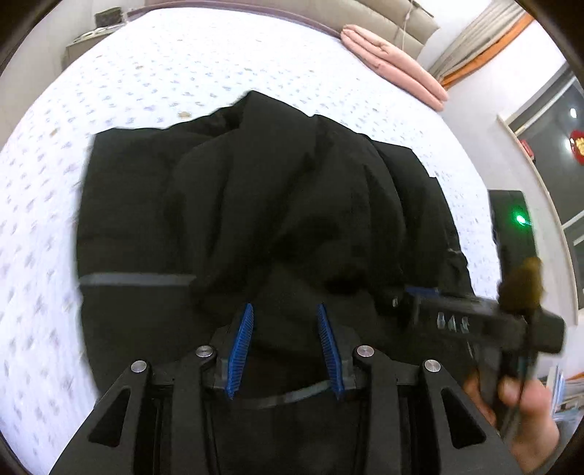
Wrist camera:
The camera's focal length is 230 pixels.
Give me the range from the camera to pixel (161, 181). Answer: 18.7 cm
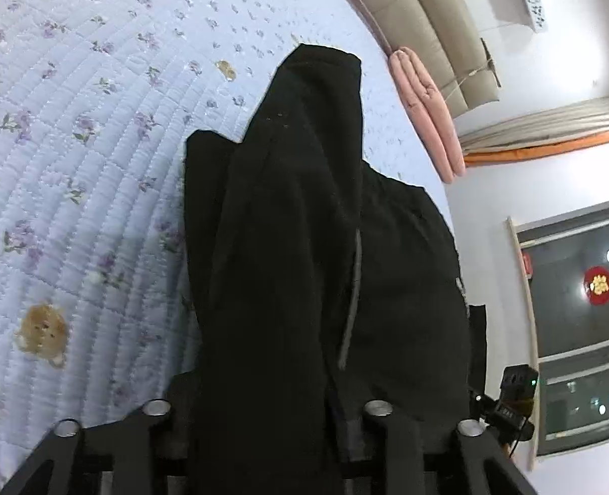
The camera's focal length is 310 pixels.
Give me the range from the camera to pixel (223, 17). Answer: 23.1 cm
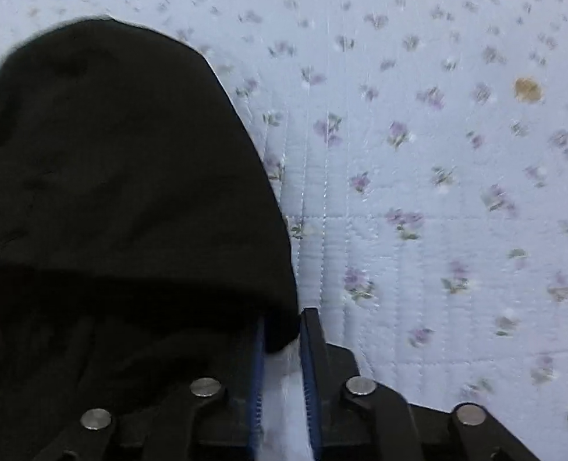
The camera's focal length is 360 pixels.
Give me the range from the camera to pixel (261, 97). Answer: 19.1 cm
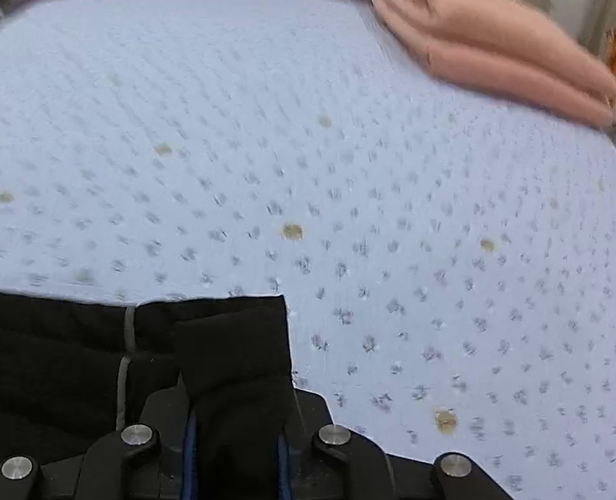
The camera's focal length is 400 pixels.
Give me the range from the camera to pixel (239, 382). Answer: 9.3 cm
